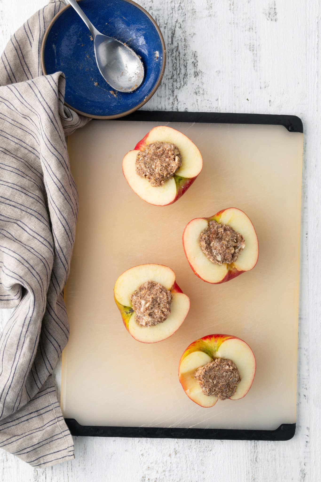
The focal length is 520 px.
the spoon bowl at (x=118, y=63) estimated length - 72 mm
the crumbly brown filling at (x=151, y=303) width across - 45 mm
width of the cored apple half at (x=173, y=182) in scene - 78 mm
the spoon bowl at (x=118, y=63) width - 43 mm
